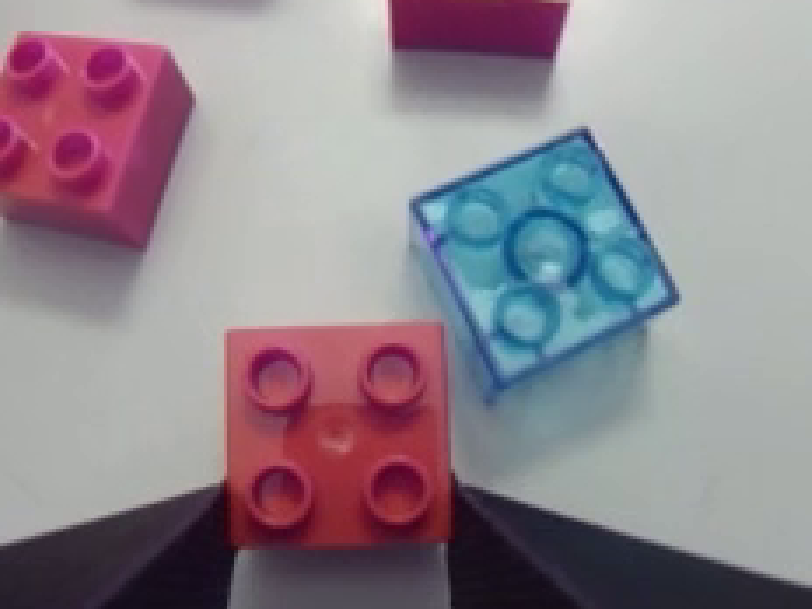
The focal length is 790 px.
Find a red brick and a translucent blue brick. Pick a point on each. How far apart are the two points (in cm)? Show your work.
Red brick: at (341, 435), depth: about 10.6 cm
Translucent blue brick: at (554, 253), depth: about 11.5 cm
Gap in the image plane: about 4.0 cm
Depth gap = 11.5 - 10.6 = 0.9 cm
Straight-line distance = sqrt(gap in the image plane^2 + depth gap^2) = sqrt(4.0^2 + 0.9^2) = 4.1 cm
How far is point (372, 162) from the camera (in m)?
0.141
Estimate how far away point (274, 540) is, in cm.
10.3
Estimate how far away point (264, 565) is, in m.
0.126
